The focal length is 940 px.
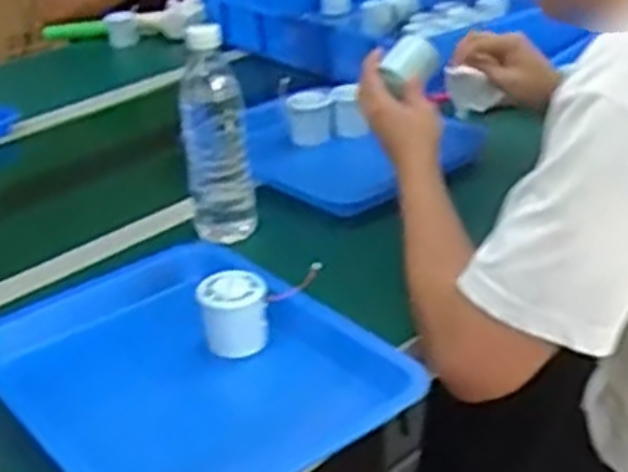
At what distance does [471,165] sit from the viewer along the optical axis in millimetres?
1120

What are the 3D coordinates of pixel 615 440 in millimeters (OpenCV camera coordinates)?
(280, 190, 881)

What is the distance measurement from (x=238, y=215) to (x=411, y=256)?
0.24 metres

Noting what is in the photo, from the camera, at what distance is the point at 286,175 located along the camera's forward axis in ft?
4.05

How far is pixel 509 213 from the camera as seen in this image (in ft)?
2.40

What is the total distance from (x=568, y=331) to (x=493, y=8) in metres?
1.00

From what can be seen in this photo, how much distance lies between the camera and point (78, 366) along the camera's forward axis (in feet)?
2.70

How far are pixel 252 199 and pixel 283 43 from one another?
0.82 metres

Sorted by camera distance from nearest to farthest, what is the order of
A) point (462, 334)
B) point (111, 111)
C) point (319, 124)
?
1. point (462, 334)
2. point (319, 124)
3. point (111, 111)

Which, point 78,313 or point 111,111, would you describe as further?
point 111,111

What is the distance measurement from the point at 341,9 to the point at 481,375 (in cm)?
114.5

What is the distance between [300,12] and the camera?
1795 millimetres

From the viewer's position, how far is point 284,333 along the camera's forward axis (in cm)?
80.3

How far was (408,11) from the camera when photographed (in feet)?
5.49

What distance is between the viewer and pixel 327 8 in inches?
69.60

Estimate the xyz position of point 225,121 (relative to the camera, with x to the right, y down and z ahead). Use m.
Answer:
(-0.089, -0.115, 0.937)

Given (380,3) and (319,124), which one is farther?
(380,3)

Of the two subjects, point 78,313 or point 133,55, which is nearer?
point 78,313

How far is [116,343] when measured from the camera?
835 millimetres

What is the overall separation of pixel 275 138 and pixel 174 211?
0.21 m

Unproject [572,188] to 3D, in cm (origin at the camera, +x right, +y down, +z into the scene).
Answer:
(18.7, -3.4, 68.4)

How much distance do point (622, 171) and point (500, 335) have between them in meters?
0.17

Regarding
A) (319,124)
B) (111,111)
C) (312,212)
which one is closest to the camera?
(312,212)
